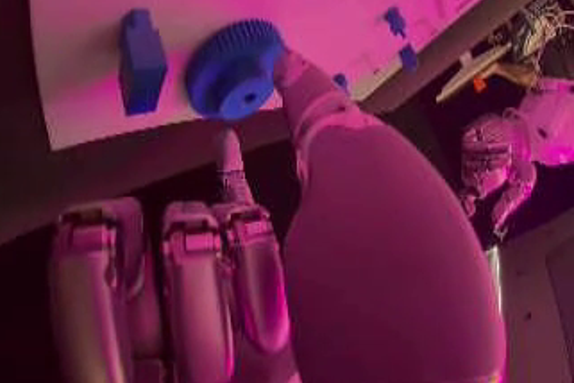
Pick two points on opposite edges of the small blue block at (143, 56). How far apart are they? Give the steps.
Actual size ≈ 3.1 cm
Opposite edges: (143, 9), (143, 113)
Apparent size = 113 - 9 = 104 px
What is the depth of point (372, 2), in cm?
14.6
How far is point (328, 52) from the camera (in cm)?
18.1
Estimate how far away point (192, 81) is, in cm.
10.8
